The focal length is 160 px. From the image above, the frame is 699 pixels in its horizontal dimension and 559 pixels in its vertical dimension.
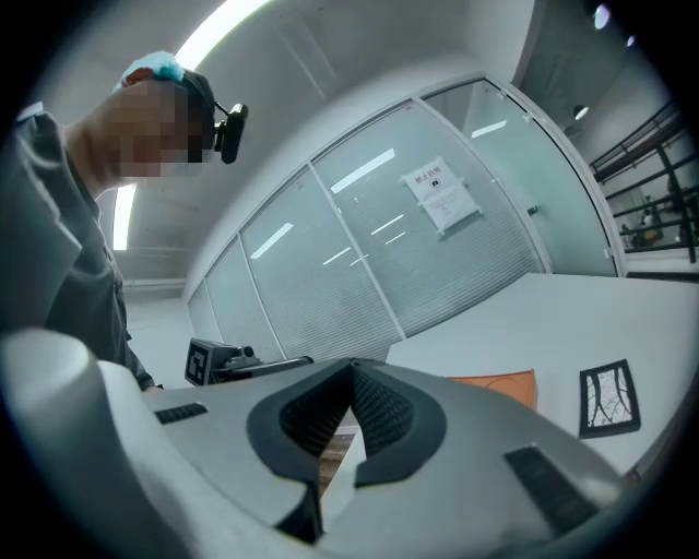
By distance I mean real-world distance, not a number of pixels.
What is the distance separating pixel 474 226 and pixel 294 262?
1.366m

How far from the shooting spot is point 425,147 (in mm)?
954

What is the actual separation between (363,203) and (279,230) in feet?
2.633

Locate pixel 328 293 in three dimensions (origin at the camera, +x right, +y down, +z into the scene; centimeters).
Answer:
(-15.7, 12.7, 124.4)

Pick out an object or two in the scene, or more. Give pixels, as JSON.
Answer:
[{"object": "orange box", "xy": [497, 385]}]

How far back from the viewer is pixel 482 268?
2.861 feet

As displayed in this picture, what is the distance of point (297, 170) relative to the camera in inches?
51.90

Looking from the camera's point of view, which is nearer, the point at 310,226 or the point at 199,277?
the point at 310,226

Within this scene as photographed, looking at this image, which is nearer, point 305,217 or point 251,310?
point 305,217

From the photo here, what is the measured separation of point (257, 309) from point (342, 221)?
1.215 m

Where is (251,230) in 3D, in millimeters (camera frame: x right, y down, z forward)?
(-1025, -483, 1563)

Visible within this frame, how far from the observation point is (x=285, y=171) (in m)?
1.389

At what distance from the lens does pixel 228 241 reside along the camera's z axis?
1692mm

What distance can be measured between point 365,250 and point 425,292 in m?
0.492

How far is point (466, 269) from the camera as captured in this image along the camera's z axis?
90.8 centimetres

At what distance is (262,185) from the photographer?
1501mm

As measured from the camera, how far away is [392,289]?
1.081m
